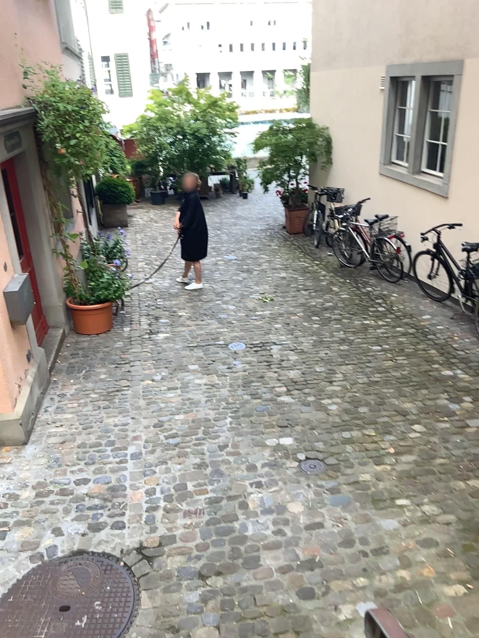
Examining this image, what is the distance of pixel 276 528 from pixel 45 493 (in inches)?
59.3

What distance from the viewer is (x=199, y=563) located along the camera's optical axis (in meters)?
2.88

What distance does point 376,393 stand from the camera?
4508mm

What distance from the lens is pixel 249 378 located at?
483 centimetres

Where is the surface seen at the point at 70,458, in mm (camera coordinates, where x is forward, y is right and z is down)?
(3746, -1187, 1033)

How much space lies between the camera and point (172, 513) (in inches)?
127

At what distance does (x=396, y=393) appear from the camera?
449 cm

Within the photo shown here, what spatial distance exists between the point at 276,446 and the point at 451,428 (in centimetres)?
132

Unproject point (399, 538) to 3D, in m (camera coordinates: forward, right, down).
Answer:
(2.96, 0.89, 1.26)

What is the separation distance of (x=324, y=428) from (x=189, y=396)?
1.20 metres

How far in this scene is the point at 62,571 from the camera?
9.41ft

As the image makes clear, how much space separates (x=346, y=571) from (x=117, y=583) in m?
1.20

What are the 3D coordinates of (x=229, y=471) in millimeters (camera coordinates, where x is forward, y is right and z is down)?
(3584, -60, 1072)

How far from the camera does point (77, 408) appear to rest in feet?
14.4

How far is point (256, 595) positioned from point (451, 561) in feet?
3.44

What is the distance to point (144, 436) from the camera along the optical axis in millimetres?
3996

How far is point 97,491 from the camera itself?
344 cm
